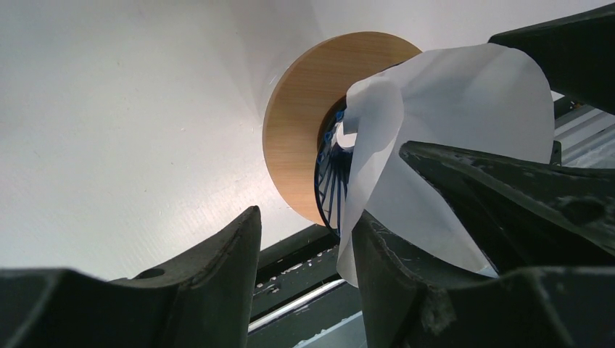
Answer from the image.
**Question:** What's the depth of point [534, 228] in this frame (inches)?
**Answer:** The depth is 4.0 in.

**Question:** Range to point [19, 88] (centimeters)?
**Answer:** Looks like 24.7 cm.

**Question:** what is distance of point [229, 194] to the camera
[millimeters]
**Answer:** The camera is 328 mm from point [229, 194].

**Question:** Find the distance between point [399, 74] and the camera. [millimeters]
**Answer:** 117 mm, roughly.

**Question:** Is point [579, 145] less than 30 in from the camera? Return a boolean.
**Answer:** true

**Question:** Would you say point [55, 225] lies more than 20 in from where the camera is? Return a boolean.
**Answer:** false

